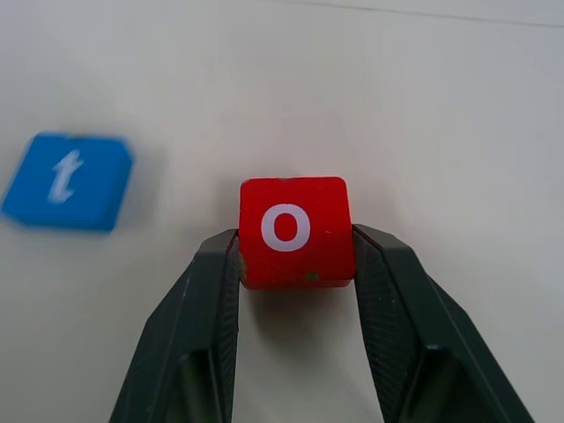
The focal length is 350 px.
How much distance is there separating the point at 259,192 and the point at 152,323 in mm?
50

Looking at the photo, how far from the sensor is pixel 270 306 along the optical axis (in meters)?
0.110

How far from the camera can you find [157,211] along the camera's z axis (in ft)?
0.401

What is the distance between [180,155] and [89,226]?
0.042m

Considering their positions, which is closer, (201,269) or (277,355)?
(201,269)

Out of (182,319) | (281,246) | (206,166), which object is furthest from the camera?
(206,166)

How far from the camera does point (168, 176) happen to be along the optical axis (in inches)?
5.08

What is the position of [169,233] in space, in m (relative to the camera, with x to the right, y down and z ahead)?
(-0.037, 0.007, 0.119)

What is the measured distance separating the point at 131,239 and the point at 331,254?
68mm

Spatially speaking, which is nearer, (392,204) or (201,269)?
(201,269)

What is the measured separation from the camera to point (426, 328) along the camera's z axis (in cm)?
6.0

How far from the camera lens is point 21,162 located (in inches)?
4.50

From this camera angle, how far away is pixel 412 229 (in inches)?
4.75

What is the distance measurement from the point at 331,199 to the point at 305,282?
0.083 feet

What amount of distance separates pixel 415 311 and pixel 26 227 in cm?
12.6

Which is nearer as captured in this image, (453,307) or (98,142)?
(453,307)

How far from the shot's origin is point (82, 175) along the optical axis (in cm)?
11.3

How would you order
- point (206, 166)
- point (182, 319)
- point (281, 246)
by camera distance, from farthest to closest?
point (206, 166) → point (281, 246) → point (182, 319)

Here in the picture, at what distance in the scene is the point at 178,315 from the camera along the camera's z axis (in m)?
0.064

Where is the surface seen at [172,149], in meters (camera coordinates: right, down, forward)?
(-0.041, -0.024, 0.135)

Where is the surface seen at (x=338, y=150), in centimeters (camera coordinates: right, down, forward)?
(2.4, -2.4, 13.5)

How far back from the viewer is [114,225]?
0.118 m

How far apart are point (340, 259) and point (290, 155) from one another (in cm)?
5.4
